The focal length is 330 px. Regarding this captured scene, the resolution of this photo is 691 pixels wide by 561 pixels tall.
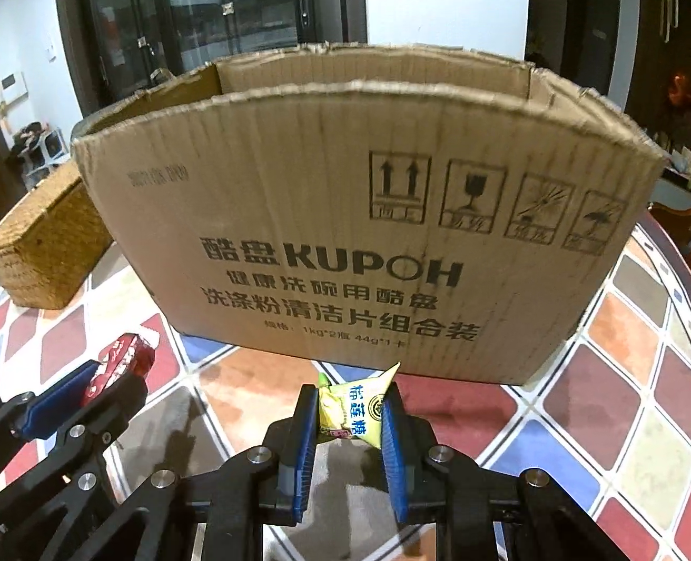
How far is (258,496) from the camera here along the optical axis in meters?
0.058

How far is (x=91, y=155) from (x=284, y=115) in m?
0.091

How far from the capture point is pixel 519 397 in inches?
6.21

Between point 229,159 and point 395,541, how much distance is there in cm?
16.9

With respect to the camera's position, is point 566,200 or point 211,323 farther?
point 211,323

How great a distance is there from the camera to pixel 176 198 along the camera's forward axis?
0.109m

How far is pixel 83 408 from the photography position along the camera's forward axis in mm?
83

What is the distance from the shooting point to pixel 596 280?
93 mm

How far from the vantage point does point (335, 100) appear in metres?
0.074

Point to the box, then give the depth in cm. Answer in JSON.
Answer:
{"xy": [359, 206], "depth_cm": 9.8}

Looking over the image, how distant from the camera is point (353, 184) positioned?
9.2 centimetres

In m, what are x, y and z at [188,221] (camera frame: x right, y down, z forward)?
(-0.062, -0.024, 0.117)

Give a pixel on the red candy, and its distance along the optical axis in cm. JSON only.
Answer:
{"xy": [125, 359], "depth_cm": 11.5}

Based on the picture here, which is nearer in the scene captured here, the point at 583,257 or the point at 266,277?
the point at 583,257

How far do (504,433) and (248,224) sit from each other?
16.0cm

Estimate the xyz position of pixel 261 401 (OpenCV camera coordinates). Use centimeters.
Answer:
(-4.7, 6.6, 16.7)

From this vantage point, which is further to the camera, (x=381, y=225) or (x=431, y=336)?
(x=431, y=336)

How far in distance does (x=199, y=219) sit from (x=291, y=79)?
146 mm

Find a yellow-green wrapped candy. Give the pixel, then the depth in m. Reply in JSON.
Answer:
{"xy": [352, 409], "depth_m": 0.099}

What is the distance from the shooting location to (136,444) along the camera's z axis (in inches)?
5.77
